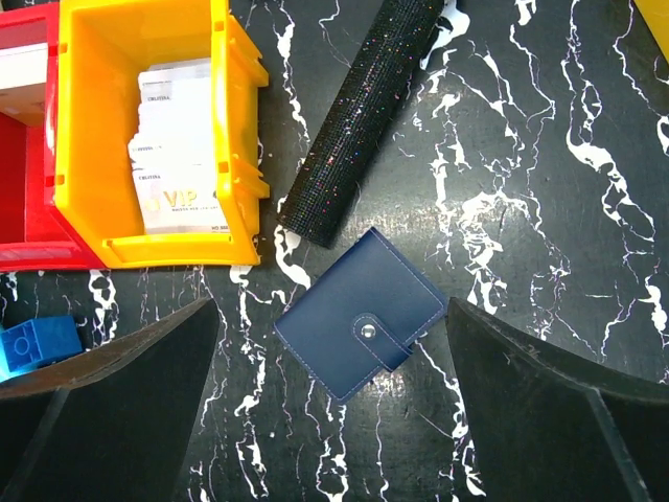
1. What's the camera's distance to the card holder @ x=340, y=303? Measure in mm. Roughly is fine.
287 millimeters.
2. So how far away from us is the black glitter microphone @ x=361, y=115 in this picture? Measure in mm. Roughly is fine.
274 millimeters.
3. Where along the depth axis is the yellow bin @ x=178, y=249, counting from the camera? Measure in mm. Roughly is fine.
287 millimeters.
4. Jaw opening for the card holder @ x=340, y=303? Measure in mm. Roughly is fine.
103 millimeters.
